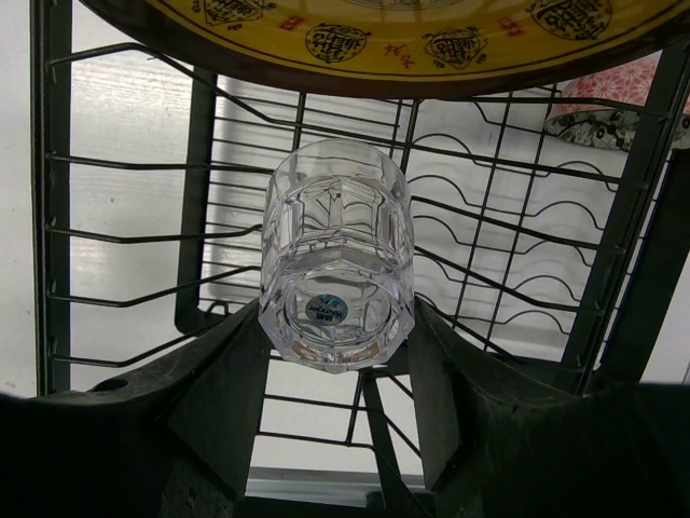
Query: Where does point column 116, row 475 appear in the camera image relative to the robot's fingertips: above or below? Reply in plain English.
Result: Point column 116, row 475 appears below the robot's fingertips in the camera image.
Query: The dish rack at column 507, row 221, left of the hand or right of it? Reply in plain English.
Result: Should be right.
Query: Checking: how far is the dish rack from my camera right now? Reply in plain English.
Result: Maybe 38.0 centimeters.
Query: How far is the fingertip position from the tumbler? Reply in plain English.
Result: Looks like 3.6 centimeters.
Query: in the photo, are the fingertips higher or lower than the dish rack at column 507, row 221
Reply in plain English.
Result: In the photo, the fingertips appear lower than the dish rack at column 507, row 221.
